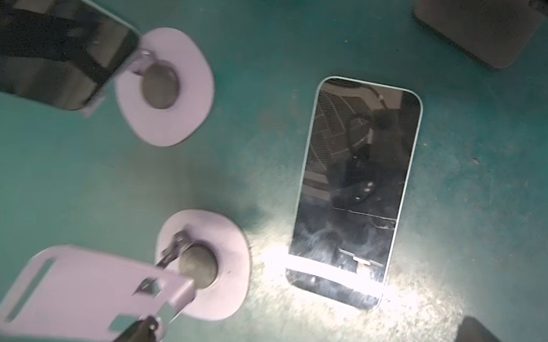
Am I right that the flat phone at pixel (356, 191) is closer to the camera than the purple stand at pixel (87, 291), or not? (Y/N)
N
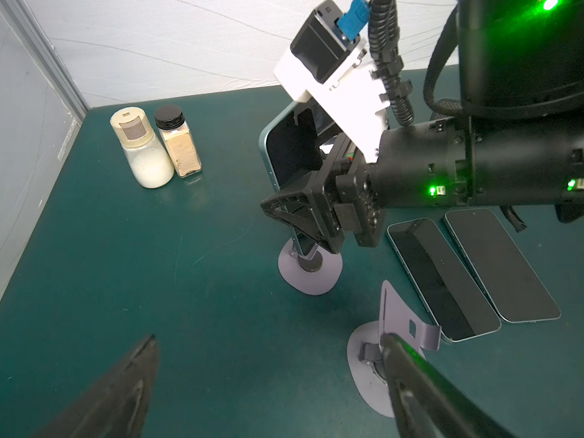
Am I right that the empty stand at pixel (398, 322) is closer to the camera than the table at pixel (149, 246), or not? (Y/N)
Y
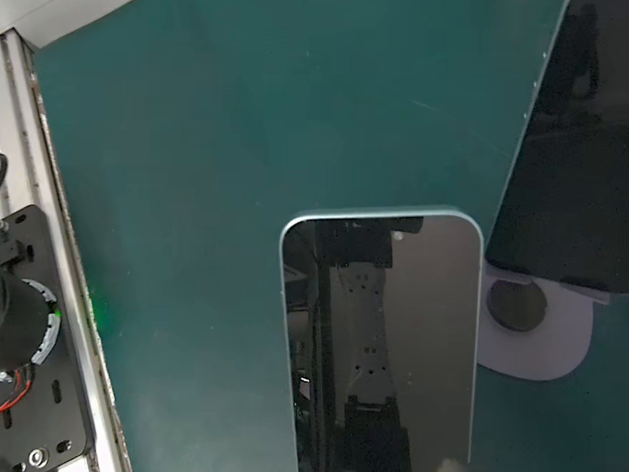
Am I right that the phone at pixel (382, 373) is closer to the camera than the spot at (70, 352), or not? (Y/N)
Y
